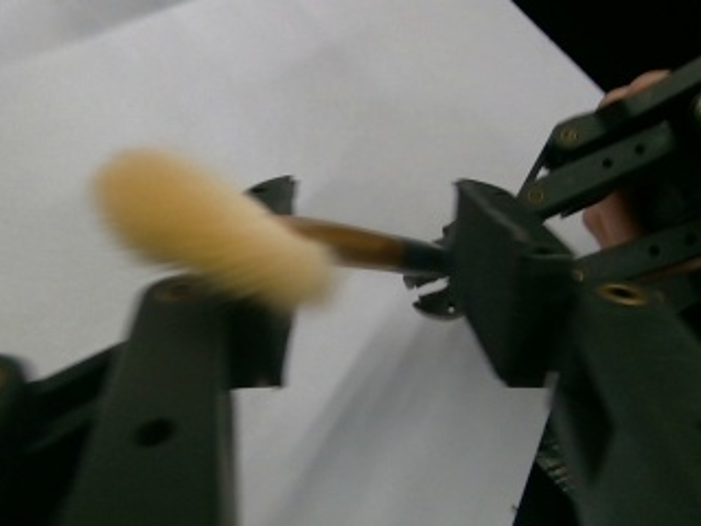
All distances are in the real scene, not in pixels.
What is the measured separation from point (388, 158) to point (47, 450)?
0.760ft

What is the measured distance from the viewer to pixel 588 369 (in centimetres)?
7.3

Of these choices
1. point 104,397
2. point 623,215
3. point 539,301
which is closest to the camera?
point 104,397

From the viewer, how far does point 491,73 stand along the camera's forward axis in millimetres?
382

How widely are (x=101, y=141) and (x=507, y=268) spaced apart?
0.555ft

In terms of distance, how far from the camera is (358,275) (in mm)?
223

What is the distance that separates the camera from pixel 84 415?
0.07m

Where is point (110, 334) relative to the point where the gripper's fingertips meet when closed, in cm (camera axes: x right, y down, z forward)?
(-8.5, 2.9, 5.2)

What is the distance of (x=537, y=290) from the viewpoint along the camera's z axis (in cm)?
8.4

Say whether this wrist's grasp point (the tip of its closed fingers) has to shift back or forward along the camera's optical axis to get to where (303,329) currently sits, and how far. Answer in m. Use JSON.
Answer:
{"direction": "forward", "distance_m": 0.088}

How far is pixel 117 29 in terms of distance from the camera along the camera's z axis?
0.704 ft

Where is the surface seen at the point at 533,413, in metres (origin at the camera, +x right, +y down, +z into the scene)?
(0.093, 0.076, 0.241)

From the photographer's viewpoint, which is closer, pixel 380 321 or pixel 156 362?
pixel 156 362

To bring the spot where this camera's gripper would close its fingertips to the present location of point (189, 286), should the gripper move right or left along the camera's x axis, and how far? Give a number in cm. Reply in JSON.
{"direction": "left", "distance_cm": 3.3}

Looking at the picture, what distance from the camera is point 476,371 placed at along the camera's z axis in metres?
0.23

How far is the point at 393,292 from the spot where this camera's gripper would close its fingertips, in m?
0.12

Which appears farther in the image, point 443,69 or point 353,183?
point 443,69

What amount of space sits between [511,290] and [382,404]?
12.7cm

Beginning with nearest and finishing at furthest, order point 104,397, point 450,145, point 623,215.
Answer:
point 104,397 → point 623,215 → point 450,145

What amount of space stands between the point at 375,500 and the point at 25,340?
133 millimetres

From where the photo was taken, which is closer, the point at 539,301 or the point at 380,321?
the point at 539,301

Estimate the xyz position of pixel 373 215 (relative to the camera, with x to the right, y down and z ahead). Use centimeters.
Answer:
(1.2, -2.4, 24.4)

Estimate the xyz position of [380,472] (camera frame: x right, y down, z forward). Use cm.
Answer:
(1.2, 8.2, 18.6)

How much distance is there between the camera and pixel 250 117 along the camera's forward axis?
232 mm

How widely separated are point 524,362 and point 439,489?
13.0 centimetres

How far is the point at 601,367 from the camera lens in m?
0.07

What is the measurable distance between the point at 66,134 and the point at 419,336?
17.1 centimetres
